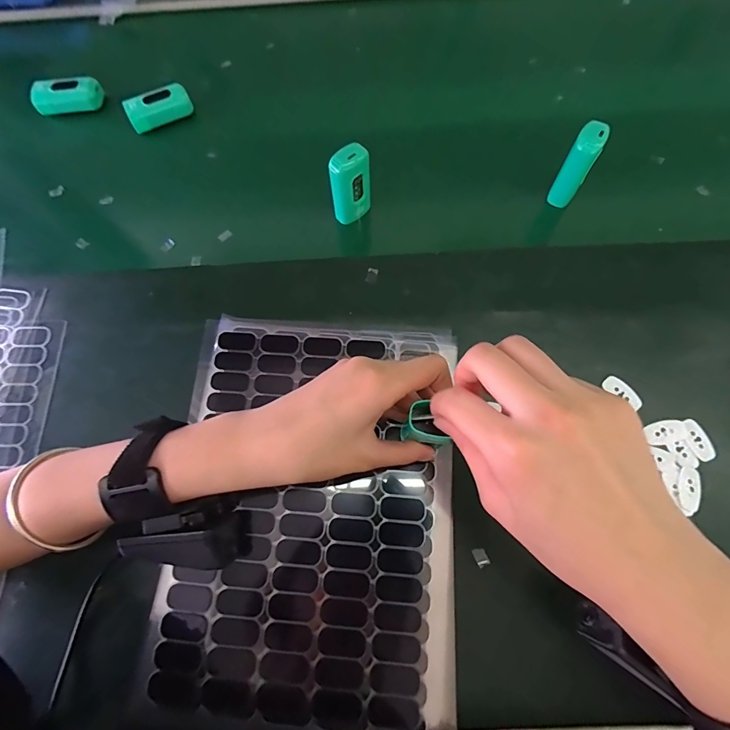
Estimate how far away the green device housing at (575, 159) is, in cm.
34.9
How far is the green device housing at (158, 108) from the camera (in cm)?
42.1
